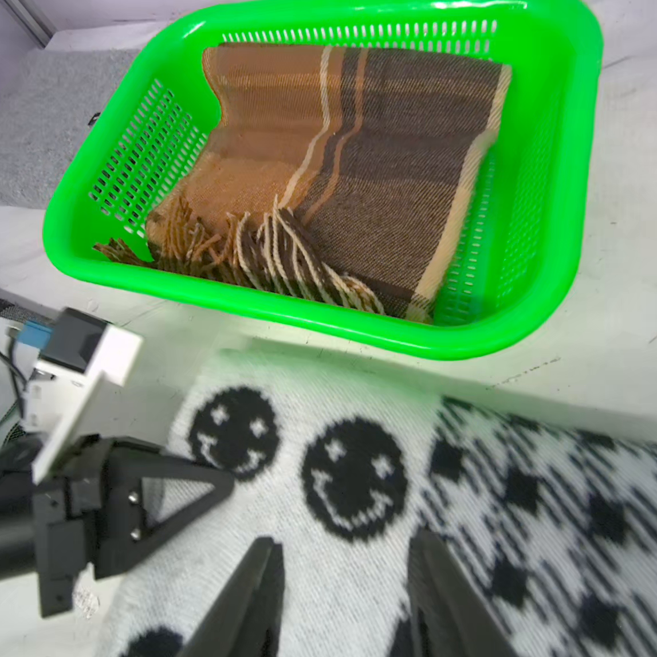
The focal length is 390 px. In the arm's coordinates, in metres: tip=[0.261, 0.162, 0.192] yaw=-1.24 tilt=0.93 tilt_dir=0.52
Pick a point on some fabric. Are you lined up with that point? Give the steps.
Fabric: pixel (579, 521)
Where the gripper would land if it went straight down: (405, 547)
Offset right in the picture ≈ 0.098 m
Offset up in the picture ≈ 0.013 m
Picture right, in the arm's axes = (cos(yaw), sin(yaw)) = (cos(-1.24), sin(-1.24)) = (0.325, -0.946)
Picture up, in the arm's axes = (-sin(yaw), cos(yaw)) = (0.946, 0.325)
Move = offset right · picture right + offset up · picture up = 0.098 · (0.325, -0.946) + 0.013 · (0.946, 0.325) = (0.044, -0.088) m
Goal = tip + move = (0.261, 0.162) + (0.044, -0.088) = (0.305, 0.074) m
Distance to move = √(0.044² + (-0.088)²) = 0.098 m
Lined up (within 0.02 m)? 0.098 ≥ 0.02, so no
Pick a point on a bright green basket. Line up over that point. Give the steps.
Bright green basket: pixel (495, 256)
Where the gripper would land if it went straight down: (405, 547)
Offset right in the picture ≈ 0.079 m
Offset up in the picture ≈ 0.187 m
Picture right, in the arm's axes = (cos(yaw), sin(yaw)) = (cos(-1.24), sin(-1.24)) = (0.325, -0.946)
Picture up, in the arm's axes = (-sin(yaw), cos(yaw)) = (0.946, 0.325)
Move = offset right · picture right + offset up · picture up = 0.079 · (0.325, -0.946) + 0.187 · (0.946, 0.325) = (0.203, -0.014) m
Goal = tip + move = (0.261, 0.162) + (0.203, -0.014) = (0.464, 0.148) m
Distance to move = √(0.203² + (-0.014)²) = 0.203 m
Lined up already (within 0.02 m)? 0.203 ≥ 0.02, so no
